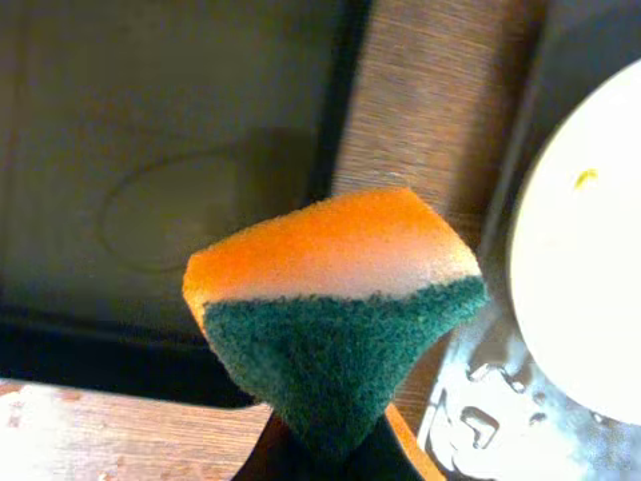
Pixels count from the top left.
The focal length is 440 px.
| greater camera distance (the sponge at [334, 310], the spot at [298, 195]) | The spot at [298, 195] |
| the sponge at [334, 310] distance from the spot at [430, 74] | 6.6 inches |
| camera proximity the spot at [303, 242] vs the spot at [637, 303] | The spot at [303, 242] |
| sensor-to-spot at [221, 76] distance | 7.3 inches |
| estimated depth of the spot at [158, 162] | 7.4 inches |
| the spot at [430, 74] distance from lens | 7.8 inches |
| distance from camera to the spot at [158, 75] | 7.2 inches |
